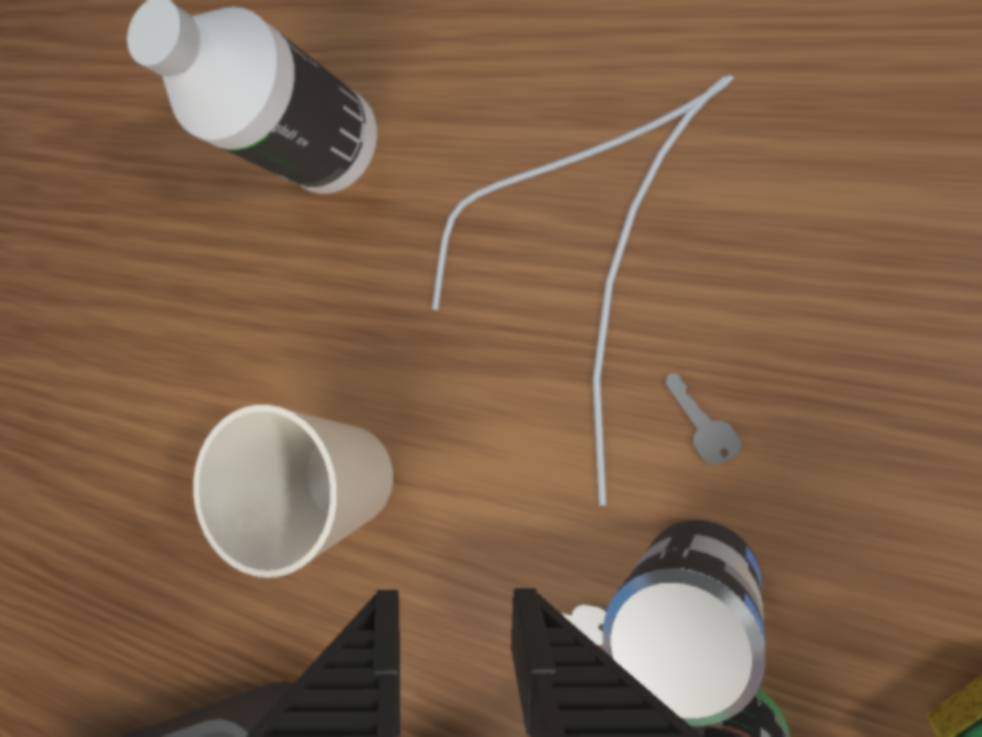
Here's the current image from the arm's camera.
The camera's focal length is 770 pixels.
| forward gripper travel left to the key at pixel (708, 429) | 0.208 m |
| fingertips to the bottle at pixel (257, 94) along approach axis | 0.257 m |
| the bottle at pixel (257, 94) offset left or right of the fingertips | Left: 0.082 m |
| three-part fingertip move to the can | Right: 0.088 m; down: 0.065 m; forward: 0.073 m |
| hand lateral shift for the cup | Left: 0.079 m |
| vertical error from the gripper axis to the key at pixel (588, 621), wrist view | Down: 0.163 m |
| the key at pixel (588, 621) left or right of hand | Right |
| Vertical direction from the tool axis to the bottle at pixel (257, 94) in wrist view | Up |
